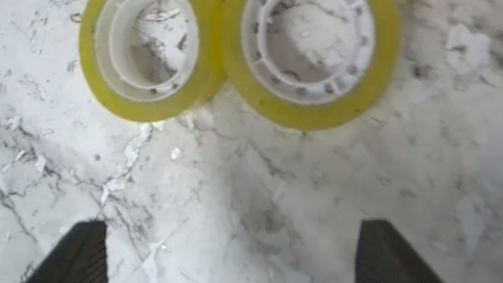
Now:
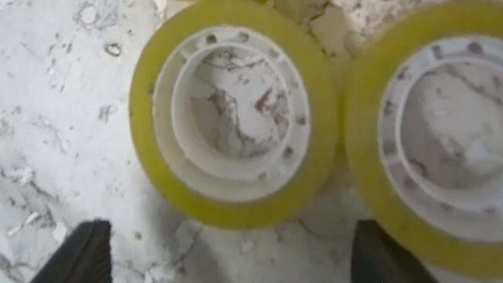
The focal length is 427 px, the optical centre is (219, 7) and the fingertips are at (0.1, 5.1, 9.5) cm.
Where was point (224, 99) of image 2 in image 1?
[155, 44]
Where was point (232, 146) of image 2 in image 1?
[162, 77]
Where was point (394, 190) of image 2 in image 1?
[258, 80]
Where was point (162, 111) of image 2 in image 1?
[102, 46]
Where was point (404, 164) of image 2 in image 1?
[267, 65]
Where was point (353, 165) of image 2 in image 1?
[229, 67]
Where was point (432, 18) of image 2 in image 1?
out of view
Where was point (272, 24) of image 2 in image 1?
out of view
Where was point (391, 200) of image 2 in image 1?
[253, 85]
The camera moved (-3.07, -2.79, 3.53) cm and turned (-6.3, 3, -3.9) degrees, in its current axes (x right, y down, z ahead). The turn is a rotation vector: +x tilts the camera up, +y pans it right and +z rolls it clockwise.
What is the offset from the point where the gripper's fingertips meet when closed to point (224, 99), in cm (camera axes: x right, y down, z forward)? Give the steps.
Match in image 1: (155, 44)
Lens distortion: small
With the camera's turn undone = (155, 44) rotated by (6.3, -3, 3.9) degrees = (131, -8)
Parallax in y = -8 - 99 = -107 px
Pixels from centre = -8 - 7 = -15 px
Depth = (focal length * move down - pixels from centre * move ahead) / parallax = (427 * (-2.79) - (-15) * 3.53) / (-107) = (-1191.33 - (-52.95)) / (-107) = -1138.38 / (-107) = 10.6 cm
Right of the camera ≈ 0.1 cm
Down from the camera ≈ 2.1 cm
Offset = (right, down, depth) - fingertips = (0.1, 2.1, 10.6) - (0.1, 5.1, 9.5) = (0.0, -3.0, 1.1) cm
Would closing now pinch that exact spot? no
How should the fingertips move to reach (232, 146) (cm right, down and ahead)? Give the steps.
Match in image 1: (162, 77)
Lens distortion: small
With the camera's turn undone = (162, 77) rotated by (6.3, -3, 3.9) degrees = (137, 25)
Parallax in y = 25 - 146 = -121 px
Pixels from centre = 25 - 7 = 18 px
Depth = (focal length * move down - pixels from centre * move ahead) / parallax = (427 * (-2.79) - 18 * 3.53) / (-121) = (-1191.33 - 63.54) / (-121) = -1254.87 / (-121) = 10.4 cm
Right of the camera ≈ 0.3 cm
Down from the camera ≈ 3.1 cm
Offset = (right, down, depth) - fingertips = (0.3, 3.1, 10.4) - (0.1, 5.1, 9.5) = (0.2, -2.0, 0.9) cm
Would closing now pinch that exact spot? no
